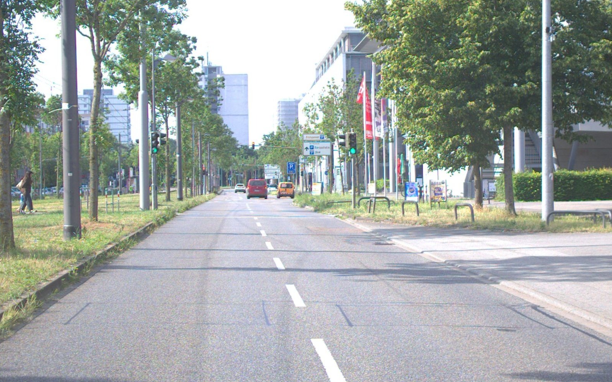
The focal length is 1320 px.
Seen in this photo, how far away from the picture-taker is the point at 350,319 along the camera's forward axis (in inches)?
551

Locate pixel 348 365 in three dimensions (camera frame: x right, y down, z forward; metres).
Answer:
(0.34, 1.39, 10.60)

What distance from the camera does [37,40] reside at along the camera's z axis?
2101 cm

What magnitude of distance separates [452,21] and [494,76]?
2145mm

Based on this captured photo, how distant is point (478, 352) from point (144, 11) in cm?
2429

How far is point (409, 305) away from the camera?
15521 millimetres

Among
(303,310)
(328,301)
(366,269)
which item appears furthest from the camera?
(366,269)

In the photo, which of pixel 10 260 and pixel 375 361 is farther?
pixel 10 260

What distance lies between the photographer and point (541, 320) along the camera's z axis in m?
14.3

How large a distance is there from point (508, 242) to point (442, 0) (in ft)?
38.8

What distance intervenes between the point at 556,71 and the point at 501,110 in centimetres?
212

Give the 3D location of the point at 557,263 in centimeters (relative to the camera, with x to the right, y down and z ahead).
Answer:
(417, 120, 2193)

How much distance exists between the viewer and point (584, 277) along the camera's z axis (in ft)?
63.3

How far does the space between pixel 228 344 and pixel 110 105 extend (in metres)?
22.8

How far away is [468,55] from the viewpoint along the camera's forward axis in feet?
126

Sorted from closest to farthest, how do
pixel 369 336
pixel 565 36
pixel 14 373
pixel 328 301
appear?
1. pixel 14 373
2. pixel 369 336
3. pixel 328 301
4. pixel 565 36

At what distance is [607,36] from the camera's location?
130 ft

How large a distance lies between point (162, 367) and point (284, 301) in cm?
544

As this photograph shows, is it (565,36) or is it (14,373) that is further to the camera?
(565,36)

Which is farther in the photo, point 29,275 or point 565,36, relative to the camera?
point 565,36

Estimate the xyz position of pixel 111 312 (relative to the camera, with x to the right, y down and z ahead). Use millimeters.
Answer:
(-2130, 1320, 14474)

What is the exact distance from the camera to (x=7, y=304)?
13.3 m

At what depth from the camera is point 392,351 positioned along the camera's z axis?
11.5m
